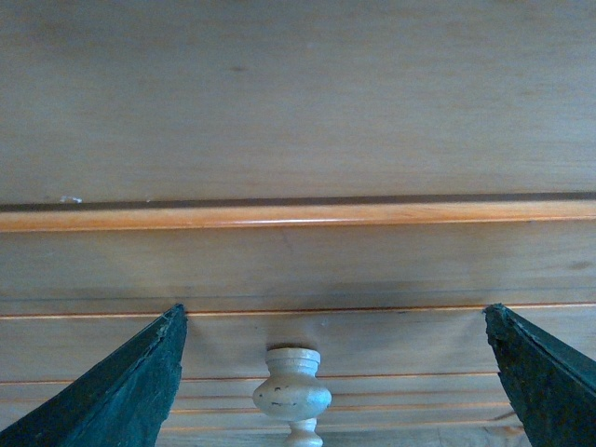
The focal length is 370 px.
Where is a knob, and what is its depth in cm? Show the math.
Pixel: (291, 392)
Endpoints: (255, 388), (330, 404)
Size in pixels = sqrt((330 - 255)^2 + (404 - 388)^2) = 77 px
True size: about 2.4 cm
Depth = focal length * true size / size in pixels = 370 * 2.4 / 77 = 11.5 cm
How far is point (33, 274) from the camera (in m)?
0.081
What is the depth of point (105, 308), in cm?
9.6
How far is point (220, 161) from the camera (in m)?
0.061
